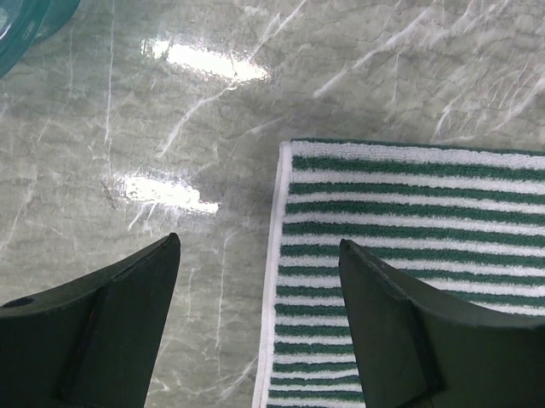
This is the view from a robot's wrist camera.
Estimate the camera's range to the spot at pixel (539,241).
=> roughly 9.5 in
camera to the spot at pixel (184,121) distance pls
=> roughly 8.1 in
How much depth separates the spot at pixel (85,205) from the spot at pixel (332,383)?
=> roughly 2.1 in
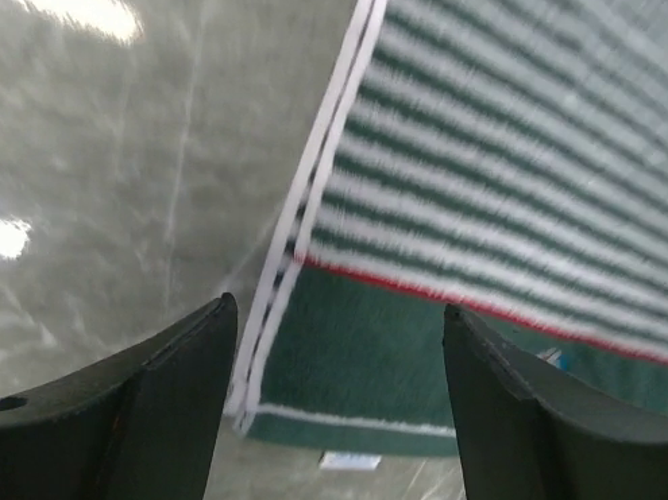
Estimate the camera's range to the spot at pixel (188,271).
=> roughly 8.9 in
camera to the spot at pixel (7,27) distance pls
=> roughly 7.1 in
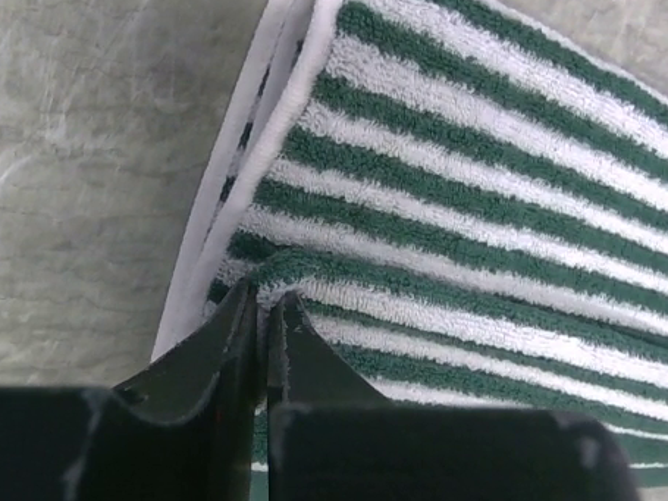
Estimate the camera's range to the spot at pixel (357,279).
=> roughly 6.7 in
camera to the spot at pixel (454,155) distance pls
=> roughly 6.8 in
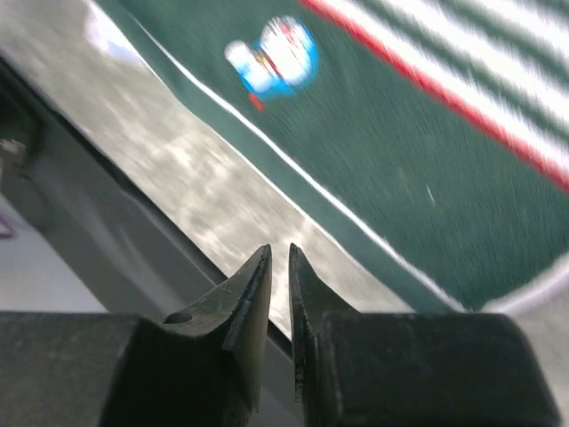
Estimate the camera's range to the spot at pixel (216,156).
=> roughly 9.1 in
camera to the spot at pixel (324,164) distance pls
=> roughly 7.6 in
